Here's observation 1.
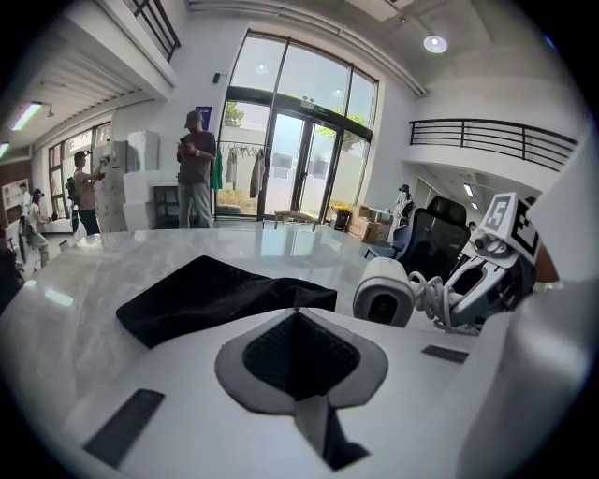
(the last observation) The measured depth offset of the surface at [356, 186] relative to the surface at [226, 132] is 1.29 meters.
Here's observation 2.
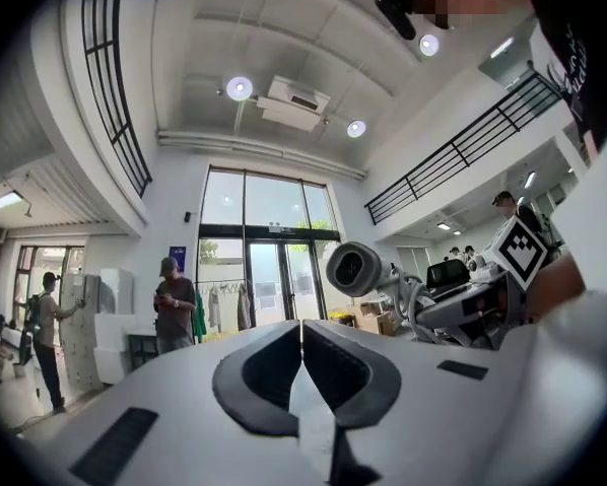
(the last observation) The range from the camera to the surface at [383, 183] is 4.31 meters.
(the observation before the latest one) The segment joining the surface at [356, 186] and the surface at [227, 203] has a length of 3.14 meters.
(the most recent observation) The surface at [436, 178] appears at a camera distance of 2.90 meters.
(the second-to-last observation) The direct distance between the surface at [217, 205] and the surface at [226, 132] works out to 1.46 meters.
